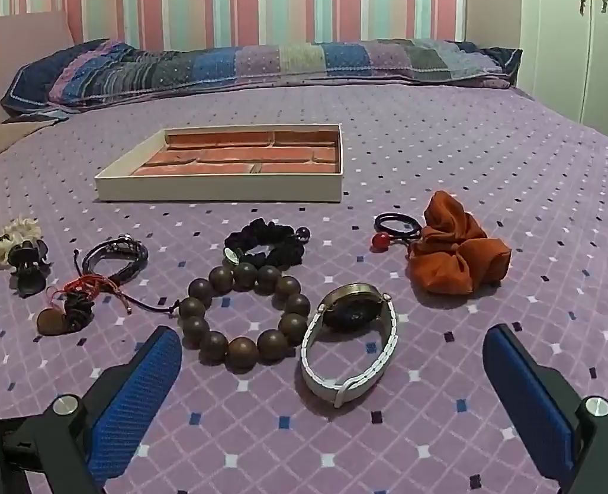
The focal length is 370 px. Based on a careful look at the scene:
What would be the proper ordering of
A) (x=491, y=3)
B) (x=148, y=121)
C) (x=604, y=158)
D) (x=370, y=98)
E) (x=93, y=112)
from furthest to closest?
(x=491, y=3) → (x=93, y=112) → (x=370, y=98) → (x=148, y=121) → (x=604, y=158)

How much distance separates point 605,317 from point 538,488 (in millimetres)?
160

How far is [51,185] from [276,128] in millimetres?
426

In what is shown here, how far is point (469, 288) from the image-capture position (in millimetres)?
254

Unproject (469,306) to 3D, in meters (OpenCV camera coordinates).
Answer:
(0.125, 0.047, 0.256)

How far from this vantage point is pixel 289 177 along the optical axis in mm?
417

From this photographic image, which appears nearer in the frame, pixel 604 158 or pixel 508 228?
pixel 508 228

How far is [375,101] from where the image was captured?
0.964 metres

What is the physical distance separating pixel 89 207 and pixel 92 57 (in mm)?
1468

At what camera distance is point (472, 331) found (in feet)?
0.771

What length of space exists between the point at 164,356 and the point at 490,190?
0.462 meters

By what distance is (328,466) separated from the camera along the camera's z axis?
17.6cm

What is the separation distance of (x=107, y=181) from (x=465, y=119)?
29.34 inches

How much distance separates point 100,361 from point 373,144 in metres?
0.548

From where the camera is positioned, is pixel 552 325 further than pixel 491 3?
No

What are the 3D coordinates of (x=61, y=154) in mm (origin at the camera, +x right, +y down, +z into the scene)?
(-578, -207, 710)

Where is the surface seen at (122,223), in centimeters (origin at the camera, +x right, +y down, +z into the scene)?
(-21.8, -2.5, 39.9)

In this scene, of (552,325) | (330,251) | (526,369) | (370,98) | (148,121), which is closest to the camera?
(526,369)

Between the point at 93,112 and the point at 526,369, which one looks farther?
the point at 93,112

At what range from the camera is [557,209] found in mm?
377

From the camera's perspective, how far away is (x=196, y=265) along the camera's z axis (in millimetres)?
319

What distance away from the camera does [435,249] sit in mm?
278

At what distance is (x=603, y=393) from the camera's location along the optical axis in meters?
0.174
